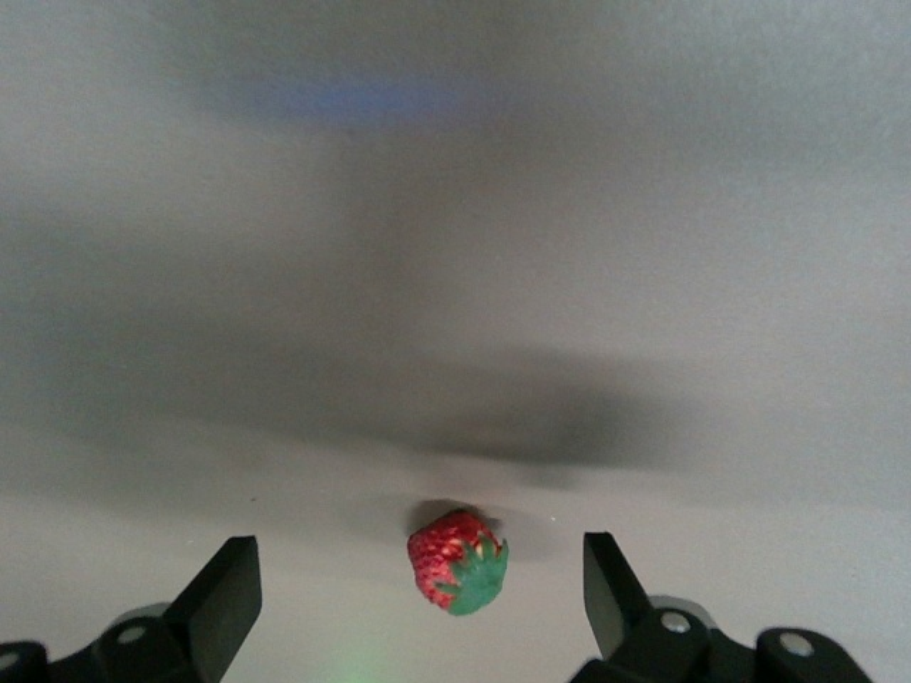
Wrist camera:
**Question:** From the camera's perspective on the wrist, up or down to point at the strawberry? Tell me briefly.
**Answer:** Head down to aim at the strawberry.

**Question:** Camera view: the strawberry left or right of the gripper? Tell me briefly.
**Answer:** Right, I think.

